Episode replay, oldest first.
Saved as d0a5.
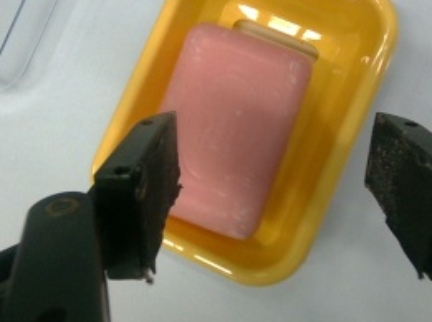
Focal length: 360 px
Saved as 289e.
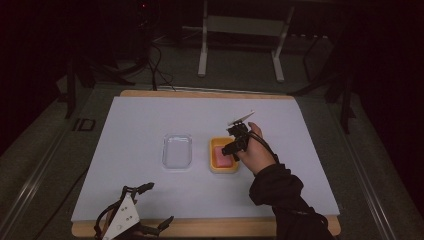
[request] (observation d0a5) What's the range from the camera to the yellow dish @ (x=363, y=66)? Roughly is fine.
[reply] 145 mm
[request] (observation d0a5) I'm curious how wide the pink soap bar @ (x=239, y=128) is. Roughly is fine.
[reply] 50 mm
